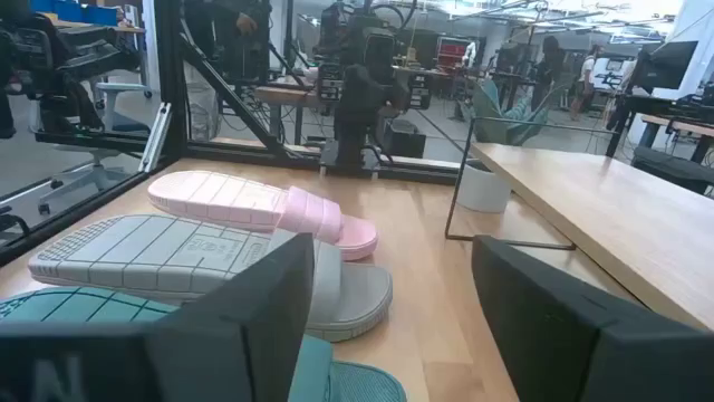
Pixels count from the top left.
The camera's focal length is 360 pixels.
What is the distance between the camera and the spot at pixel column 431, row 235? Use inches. 21.8 in
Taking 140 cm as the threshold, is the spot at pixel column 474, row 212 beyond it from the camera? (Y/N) N
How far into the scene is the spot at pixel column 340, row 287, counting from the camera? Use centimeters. 35.5 cm
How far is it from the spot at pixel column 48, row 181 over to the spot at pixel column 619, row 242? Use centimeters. 308.4 cm
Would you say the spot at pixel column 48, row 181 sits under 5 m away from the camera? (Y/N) Y
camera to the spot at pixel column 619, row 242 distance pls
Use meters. 0.248 m
